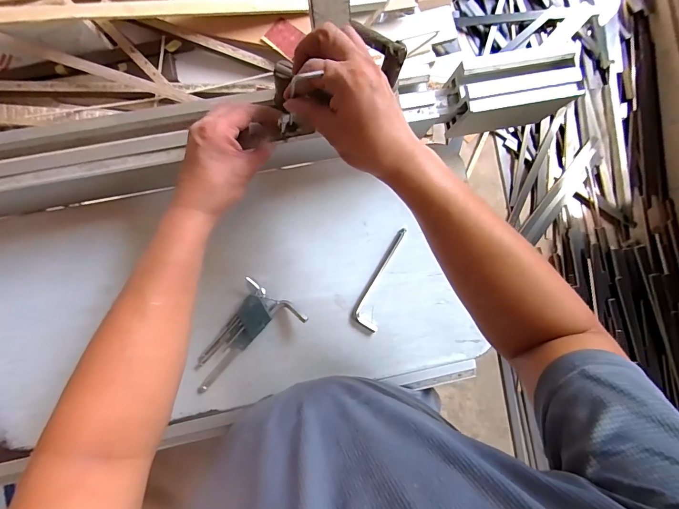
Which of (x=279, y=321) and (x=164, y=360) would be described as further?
(x=279, y=321)

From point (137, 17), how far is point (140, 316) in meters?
0.61

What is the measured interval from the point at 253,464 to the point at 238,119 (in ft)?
1.09

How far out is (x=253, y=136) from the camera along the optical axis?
43.8 cm

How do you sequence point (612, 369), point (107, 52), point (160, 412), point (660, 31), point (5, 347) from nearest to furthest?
1. point (612, 369)
2. point (160, 412)
3. point (5, 347)
4. point (107, 52)
5. point (660, 31)

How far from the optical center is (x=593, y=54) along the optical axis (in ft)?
5.71

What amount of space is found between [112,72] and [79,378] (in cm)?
61.0

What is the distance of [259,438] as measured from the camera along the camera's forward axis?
0.34 metres

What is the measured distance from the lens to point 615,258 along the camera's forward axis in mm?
1590

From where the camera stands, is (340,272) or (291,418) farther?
(340,272)

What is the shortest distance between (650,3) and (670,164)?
82.5 centimetres

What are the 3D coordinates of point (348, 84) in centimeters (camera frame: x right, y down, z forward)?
(0.8, -14.4, 29.9)

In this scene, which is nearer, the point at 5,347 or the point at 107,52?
the point at 5,347

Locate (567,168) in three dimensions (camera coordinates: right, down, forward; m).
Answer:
(1.080, -0.406, 1.674)

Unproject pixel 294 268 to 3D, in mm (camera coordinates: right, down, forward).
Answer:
(-67, 21, 530)

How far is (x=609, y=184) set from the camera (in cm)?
173.6

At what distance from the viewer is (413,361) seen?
20.97 inches

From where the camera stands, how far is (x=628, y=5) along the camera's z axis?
1.80 m

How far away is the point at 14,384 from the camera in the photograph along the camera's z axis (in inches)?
19.54

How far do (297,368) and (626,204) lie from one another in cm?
195.4

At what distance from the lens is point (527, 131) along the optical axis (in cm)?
165.0

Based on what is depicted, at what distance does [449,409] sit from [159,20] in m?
1.59

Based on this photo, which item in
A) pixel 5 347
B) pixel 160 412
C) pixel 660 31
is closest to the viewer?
pixel 160 412
